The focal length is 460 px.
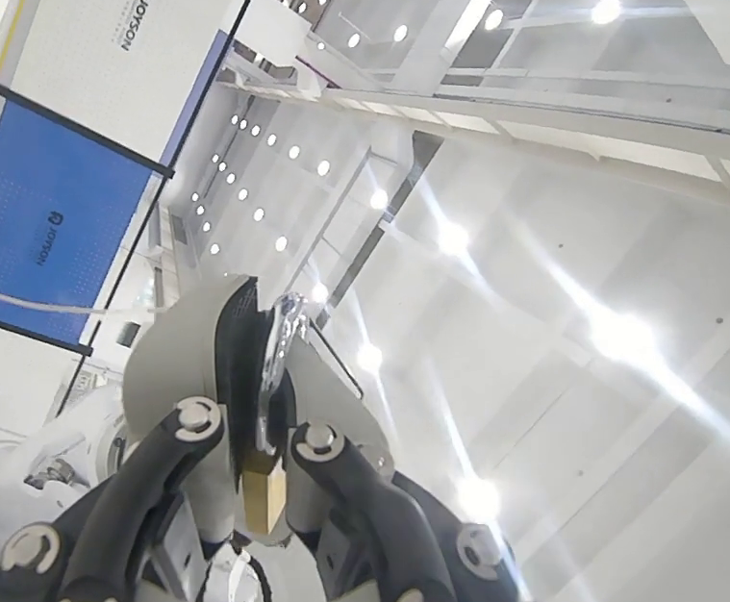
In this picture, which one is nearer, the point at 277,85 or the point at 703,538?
the point at 703,538

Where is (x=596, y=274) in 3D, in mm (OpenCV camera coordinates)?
(2316, -259, 5176)

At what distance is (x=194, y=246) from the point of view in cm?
1020.6

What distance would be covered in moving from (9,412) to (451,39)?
7.24 m

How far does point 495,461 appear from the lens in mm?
5409

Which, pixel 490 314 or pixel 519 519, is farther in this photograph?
pixel 490 314

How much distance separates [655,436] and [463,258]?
119.06 inches

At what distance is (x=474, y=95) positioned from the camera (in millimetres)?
6780

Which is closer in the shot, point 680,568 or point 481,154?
point 680,568

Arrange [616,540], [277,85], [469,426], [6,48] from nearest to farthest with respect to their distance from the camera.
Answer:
[6,48] < [616,540] < [469,426] < [277,85]

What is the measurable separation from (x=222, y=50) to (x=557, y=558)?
16.940ft

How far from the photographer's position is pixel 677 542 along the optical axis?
3942 millimetres

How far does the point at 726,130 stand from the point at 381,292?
4375mm

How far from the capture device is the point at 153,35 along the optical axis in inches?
97.49

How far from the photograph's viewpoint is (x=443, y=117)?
6880mm

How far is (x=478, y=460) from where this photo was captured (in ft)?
18.31

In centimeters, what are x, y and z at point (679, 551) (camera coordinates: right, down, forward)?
(247.6, 197.5, 390.6)

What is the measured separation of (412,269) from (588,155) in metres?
2.60

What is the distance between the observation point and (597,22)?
5596mm

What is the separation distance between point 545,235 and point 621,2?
8.375ft

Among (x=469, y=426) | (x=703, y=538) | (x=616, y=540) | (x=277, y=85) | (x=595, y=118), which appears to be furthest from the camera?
(x=277, y=85)

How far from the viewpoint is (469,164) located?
682.9cm

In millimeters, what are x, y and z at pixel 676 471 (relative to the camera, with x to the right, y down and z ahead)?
(2562, 1416, 4176)
